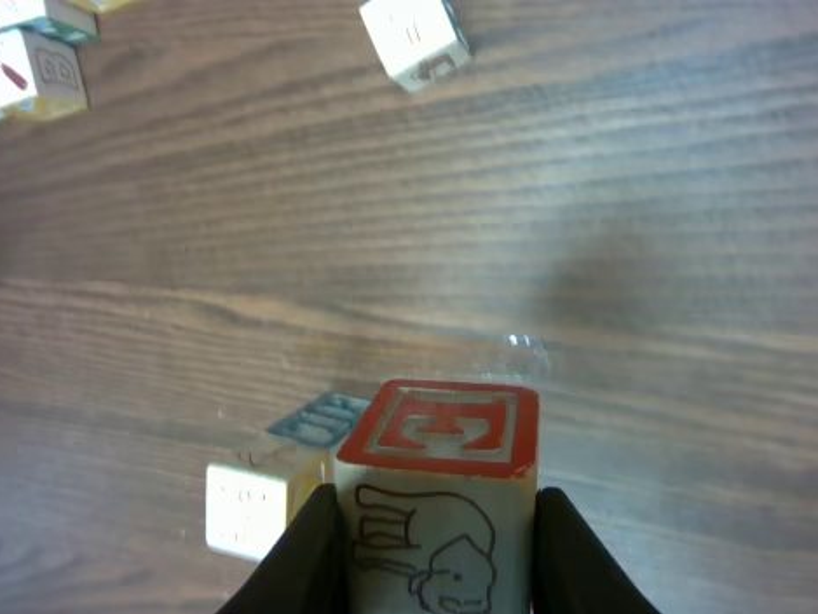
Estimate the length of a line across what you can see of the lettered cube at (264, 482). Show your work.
True size ≈ 4.1 cm
Endpoints: (245, 556), (277, 438)
Size in the image = √((277 - 245)² + (556 - 438)²) = 122 px
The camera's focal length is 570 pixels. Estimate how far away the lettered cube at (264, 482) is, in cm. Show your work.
Depth = focal length · true size / size in the image = 570 · 4.1 / 122 = 19.2 cm
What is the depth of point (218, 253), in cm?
28.0
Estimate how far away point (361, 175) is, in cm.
25.5
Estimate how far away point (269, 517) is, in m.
0.185
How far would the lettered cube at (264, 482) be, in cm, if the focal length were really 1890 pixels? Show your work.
Depth = focal length · true size / size in the image = 1890 · 4.1 / 122 = 63.5 cm
